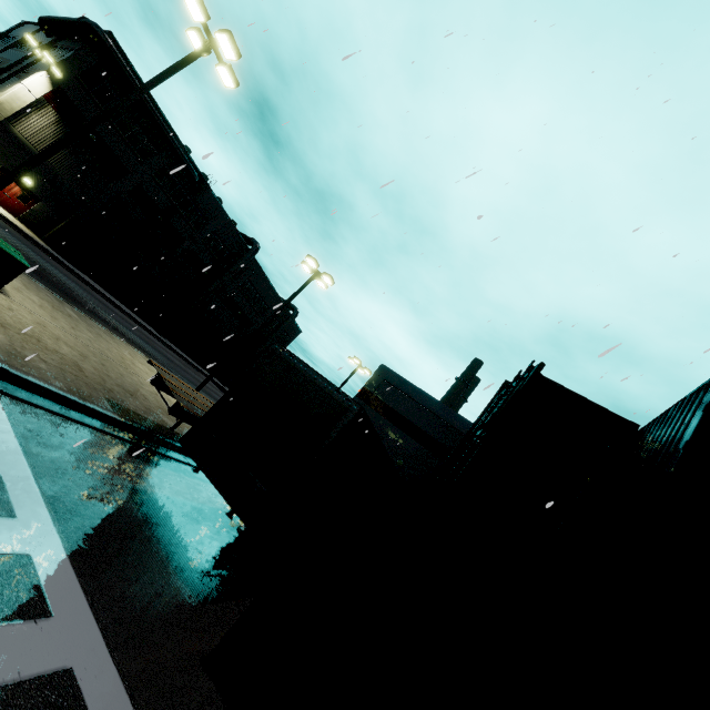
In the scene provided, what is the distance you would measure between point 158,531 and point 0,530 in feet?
9.16

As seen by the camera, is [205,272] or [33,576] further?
[205,272]

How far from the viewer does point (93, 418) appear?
27.0 ft

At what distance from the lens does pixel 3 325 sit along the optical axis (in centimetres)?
823

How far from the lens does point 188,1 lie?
1059 cm

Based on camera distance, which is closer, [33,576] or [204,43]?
[33,576]

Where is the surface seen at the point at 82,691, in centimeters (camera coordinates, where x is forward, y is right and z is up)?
(323, -248, -307)

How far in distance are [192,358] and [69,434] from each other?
4337 cm

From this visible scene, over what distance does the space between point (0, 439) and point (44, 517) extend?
160 cm

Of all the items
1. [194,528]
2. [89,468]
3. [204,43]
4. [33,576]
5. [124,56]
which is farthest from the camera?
[124,56]

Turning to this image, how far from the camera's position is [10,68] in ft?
95.7

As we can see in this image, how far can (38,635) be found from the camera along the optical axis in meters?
3.35

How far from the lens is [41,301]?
12672 millimetres

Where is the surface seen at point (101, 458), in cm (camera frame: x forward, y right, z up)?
(712, -508, -208)

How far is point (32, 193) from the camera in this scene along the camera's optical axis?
28188mm

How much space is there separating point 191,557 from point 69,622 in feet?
10.0

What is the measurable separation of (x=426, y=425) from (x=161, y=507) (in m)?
20.8

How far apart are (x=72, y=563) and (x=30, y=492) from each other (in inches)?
49.6

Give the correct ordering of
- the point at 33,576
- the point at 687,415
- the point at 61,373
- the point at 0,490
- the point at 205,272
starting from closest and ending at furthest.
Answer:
the point at 33,576, the point at 0,490, the point at 687,415, the point at 61,373, the point at 205,272

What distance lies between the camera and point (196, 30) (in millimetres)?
11406

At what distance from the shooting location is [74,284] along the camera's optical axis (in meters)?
24.7

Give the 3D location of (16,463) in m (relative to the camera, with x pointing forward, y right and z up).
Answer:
(5.09, -4.86, -1.55)

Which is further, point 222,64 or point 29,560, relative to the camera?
point 222,64
